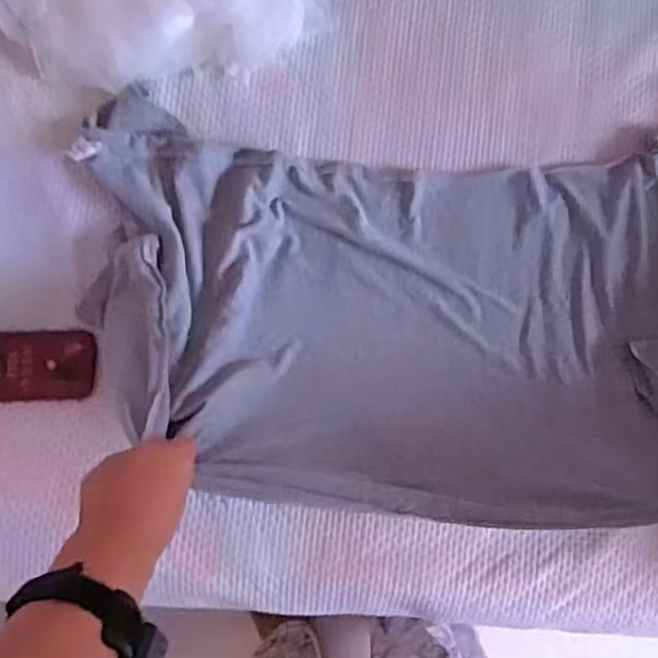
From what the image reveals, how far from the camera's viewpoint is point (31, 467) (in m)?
0.840

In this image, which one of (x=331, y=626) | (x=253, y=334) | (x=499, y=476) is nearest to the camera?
(x=499, y=476)

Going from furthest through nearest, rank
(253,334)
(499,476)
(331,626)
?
(331,626) > (253,334) > (499,476)

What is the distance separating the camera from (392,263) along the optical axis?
838 millimetres

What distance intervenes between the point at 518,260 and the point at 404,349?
186 millimetres

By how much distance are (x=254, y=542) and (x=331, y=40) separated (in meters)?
0.639

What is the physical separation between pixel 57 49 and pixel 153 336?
0.377 m

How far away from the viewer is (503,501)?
688 mm

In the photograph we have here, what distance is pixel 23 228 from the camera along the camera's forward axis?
903 mm

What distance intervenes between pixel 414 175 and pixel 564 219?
7.99 inches

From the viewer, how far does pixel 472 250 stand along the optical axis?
0.831 m

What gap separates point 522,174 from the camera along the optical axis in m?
0.824

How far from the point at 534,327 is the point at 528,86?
32.3 centimetres

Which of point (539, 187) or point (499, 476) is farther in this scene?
point (539, 187)

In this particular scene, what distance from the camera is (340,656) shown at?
3.862 ft

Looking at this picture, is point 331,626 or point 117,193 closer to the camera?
point 117,193

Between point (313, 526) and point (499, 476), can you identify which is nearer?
point (499, 476)

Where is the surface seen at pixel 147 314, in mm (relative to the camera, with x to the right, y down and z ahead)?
(-199, -18, 777)

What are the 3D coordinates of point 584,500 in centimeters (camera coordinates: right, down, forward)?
(27.5, 18.4, 68.9)

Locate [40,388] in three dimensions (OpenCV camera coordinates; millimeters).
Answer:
(-338, 70, 849)

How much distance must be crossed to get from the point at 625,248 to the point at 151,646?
0.677 m

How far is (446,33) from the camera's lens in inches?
34.05

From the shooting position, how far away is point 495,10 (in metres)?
0.860
